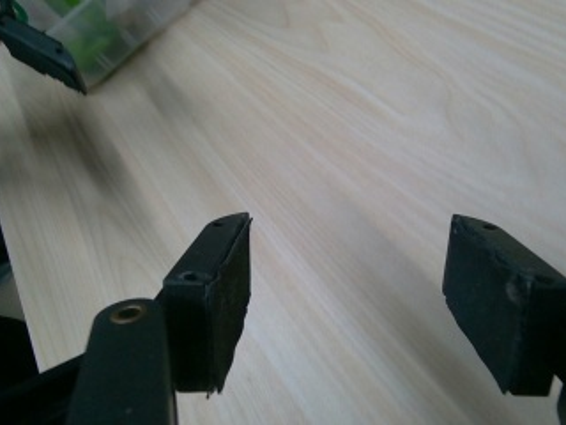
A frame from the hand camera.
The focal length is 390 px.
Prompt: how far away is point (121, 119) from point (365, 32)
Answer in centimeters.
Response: 17.8 centimeters

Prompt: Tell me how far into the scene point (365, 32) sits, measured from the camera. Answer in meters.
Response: 0.221 meters

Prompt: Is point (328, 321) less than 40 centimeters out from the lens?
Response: yep

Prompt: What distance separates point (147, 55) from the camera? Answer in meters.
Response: 0.303 meters

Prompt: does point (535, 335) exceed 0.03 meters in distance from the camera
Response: yep

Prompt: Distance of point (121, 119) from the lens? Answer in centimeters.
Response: 28.2 centimeters

